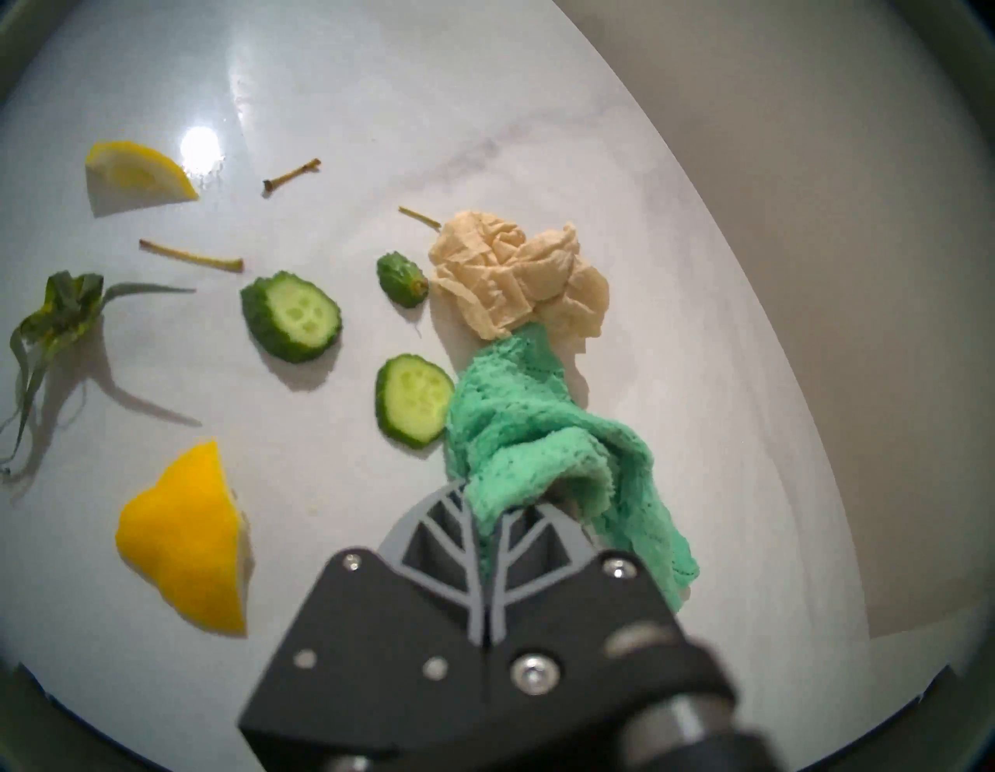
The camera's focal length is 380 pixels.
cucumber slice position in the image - (414, 399)
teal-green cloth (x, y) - (533, 431)
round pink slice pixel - not found
